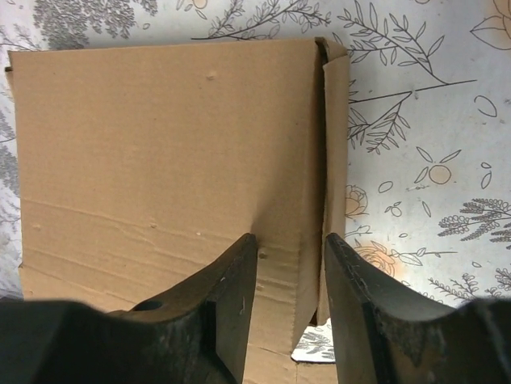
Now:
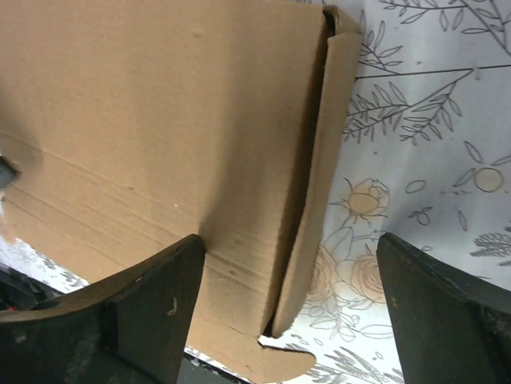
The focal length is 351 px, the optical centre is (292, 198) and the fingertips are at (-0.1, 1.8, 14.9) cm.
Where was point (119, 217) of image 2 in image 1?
[141, 258]
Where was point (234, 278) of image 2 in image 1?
[261, 294]
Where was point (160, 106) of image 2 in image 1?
[179, 144]
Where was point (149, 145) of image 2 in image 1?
[170, 181]
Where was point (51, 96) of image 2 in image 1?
[74, 155]
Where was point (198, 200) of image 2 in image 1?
[221, 224]
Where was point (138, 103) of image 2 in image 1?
[159, 146]
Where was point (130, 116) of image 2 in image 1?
[151, 158]
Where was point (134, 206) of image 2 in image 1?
[157, 243]
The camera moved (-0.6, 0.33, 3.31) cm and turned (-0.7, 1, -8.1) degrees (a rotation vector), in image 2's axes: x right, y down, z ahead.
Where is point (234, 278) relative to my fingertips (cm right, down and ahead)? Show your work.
Same point in image 1: (261, 294)
Lens distortion: small
Corrected for the turn = (261, 294) rotated by (0.7, -1, 8.1) degrees = (242, 284)
Shift in x = 242 − 234 = 8 px, too small to triangulate
Depth by eye ≈ 14.9 cm
Right of the camera = (x − centre x) × depth ÷ focal length = (234 − 292) × 14.9 ÷ 351 = -2.5 cm
Down from the camera = (y − centre y) × depth ÷ focal length = (278 − 198) × 14.9 ÷ 351 = 3.4 cm
From the fingertips = (right, down, depth) − fingertips = (-2.5, 3.4, 14.9) − (-0.1, 1.8, 14.9) = (-2.4, 1.6, 0.0) cm
Between the fingers? maybe
